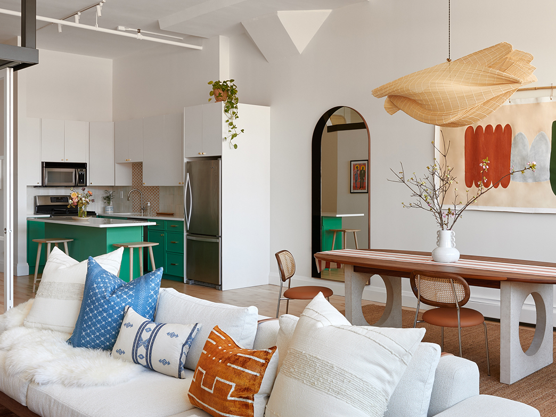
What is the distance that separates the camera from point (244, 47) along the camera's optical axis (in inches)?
314

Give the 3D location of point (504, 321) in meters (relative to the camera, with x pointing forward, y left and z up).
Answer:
(3.97, -1.49, -0.74)

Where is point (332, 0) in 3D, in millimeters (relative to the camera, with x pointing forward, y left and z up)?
(6526, -584, 2244)

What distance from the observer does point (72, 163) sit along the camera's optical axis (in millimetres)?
9278

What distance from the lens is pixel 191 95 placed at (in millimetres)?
8590

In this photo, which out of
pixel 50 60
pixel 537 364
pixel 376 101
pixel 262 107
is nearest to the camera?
pixel 537 364

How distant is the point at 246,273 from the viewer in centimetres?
770

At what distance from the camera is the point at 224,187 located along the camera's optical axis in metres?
7.43

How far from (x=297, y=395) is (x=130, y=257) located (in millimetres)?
5253

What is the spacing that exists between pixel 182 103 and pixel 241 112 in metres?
1.59

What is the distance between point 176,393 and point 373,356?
3.23 ft

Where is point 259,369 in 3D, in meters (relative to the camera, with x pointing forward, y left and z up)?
(2.23, 0.07, -0.59)

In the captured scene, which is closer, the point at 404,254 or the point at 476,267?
the point at 476,267

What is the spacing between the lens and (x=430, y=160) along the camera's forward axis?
6056 millimetres

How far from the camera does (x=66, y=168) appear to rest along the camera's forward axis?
9185 mm

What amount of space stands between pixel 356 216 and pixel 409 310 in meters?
1.84

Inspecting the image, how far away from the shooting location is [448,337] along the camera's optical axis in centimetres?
512

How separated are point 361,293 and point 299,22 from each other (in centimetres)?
346

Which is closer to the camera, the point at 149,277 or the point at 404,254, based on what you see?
the point at 149,277

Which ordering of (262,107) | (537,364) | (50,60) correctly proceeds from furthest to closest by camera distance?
(50,60) > (262,107) > (537,364)

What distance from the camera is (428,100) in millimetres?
3437

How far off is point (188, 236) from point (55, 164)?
2.60m

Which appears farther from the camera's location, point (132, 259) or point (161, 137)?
point (161, 137)
